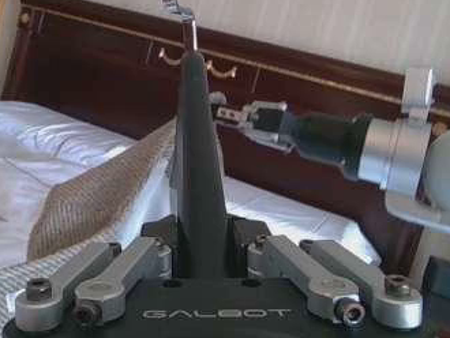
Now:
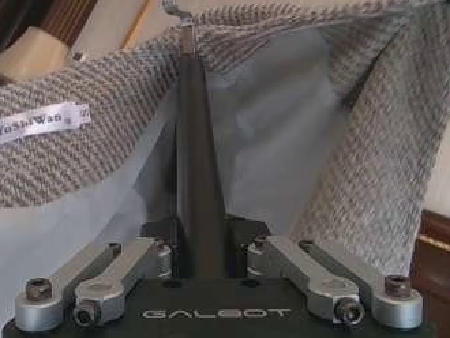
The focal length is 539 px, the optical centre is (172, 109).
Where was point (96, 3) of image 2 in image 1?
out of view
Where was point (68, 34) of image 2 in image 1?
out of view
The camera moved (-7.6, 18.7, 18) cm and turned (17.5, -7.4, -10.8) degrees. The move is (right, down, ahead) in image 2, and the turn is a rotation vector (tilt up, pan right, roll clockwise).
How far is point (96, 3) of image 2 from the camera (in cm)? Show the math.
In image 1: out of view, so can't triangulate
Depth by eye ≈ 300.3 cm
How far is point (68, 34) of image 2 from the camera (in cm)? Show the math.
In image 1: out of view, so can't triangulate
Depth by eye ≈ 299.8 cm
